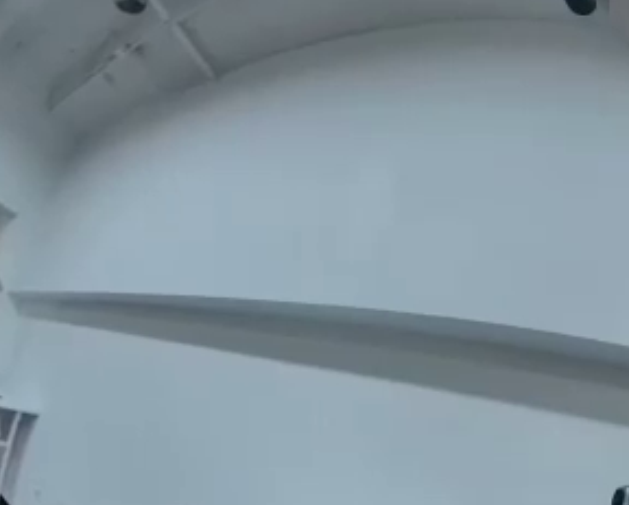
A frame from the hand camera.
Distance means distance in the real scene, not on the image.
How far does pixel (182, 447) sit from pixel (127, 193)? Reply in plain English.
Roughly 143.2 centimetres.

Need depth of pixel (62, 248) from the camera. Reply in plain English.
178.3 centimetres, roughly.

Depth estimate for pixel (287, 309), please. Reply in plain English.
About 105.4 centimetres from the camera.

How much distance lies between pixel (219, 151) and pixel (62, 248), point to point? Reply in plain English.
About 121.1 centimetres.

Tell which is farther away: pixel (285, 243) or pixel (219, 151). Reply in plain English.
Pixel (219, 151), by depth.

Quick sanity check: pixel (127, 193) more than 300 centimetres out from the camera?
no

What depth would a depth sensor at the camera report for pixel (267, 254)? Reply in plain English.
Somewhere near 113.5 centimetres.

Could you tell me how far apart pixel (267, 254) and pixel (287, 309) really are? Reply in plain English.
That's roughly 20.6 centimetres.

